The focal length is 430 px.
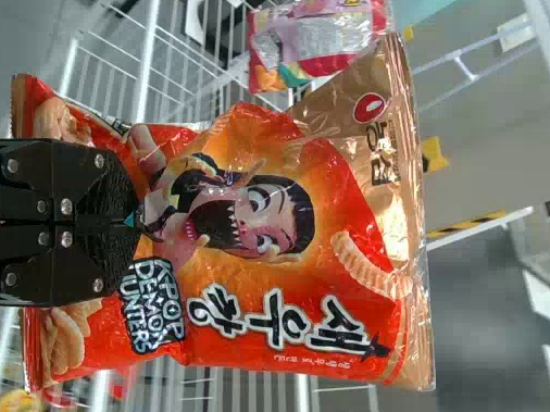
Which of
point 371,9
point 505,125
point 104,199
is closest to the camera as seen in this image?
point 104,199

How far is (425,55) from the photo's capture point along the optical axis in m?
1.81

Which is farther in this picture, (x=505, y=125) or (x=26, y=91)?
(x=505, y=125)

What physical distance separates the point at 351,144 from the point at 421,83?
69.53 inches

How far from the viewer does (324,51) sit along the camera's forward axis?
585 mm

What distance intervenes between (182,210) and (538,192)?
6.865ft

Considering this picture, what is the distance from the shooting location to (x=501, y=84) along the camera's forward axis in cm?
150.7

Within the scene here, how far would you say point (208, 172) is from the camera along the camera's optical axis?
17.2 centimetres

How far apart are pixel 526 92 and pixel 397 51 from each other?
1.54 meters

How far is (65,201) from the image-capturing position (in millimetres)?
130

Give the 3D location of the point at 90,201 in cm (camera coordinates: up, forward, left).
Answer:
(0.1, 14.9, 6.3)

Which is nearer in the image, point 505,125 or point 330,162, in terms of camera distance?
point 330,162

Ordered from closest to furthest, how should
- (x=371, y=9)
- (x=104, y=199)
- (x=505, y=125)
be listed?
1. (x=104, y=199)
2. (x=371, y=9)
3. (x=505, y=125)

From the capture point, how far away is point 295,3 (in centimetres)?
63.3

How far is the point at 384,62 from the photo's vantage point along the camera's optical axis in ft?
0.58

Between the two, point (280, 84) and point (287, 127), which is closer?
point (287, 127)

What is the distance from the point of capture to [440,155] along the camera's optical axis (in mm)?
1657

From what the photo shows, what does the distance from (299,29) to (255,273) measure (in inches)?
19.94

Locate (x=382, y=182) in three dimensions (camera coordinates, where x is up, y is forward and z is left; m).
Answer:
(0.009, 0.166, -0.042)

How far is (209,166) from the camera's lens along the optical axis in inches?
6.82

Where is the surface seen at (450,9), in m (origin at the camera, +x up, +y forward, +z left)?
(0.821, 1.782, -0.731)

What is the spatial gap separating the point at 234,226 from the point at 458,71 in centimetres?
174.6

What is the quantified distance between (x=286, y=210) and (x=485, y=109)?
5.281 feet
